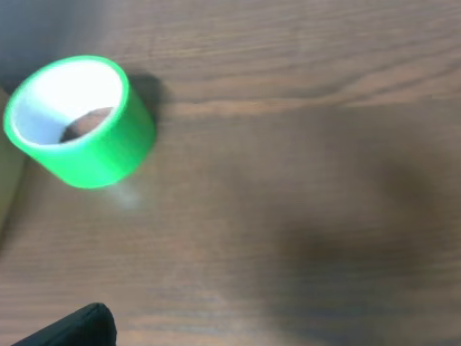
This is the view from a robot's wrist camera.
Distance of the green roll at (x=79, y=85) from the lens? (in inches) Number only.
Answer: 11.3
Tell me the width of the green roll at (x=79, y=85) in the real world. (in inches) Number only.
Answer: 3.1
